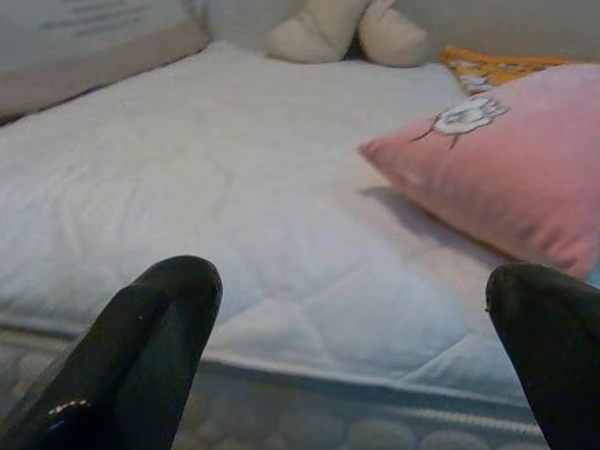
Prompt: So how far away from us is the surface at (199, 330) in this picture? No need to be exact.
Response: The depth is 9 cm.

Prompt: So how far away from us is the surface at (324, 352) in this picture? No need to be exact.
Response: The depth is 38 cm.

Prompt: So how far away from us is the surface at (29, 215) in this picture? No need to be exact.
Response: The depth is 51 cm.

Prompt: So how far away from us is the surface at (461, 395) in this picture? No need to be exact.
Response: The depth is 37 cm.

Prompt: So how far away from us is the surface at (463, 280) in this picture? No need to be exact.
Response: The depth is 42 cm.

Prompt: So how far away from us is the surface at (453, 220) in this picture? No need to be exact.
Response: The depth is 43 cm.

